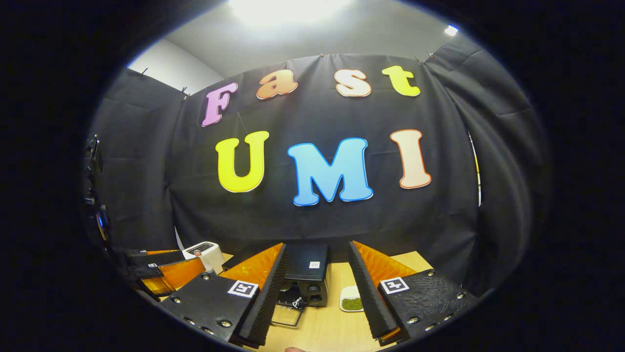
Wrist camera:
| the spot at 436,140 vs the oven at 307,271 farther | the spot at 436,140 |
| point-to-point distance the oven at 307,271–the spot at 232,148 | 0.74 meters |
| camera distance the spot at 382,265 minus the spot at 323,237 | -0.58 meters |
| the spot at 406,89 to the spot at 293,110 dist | 0.68 meters |
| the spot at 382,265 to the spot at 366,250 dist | 0.03 meters |
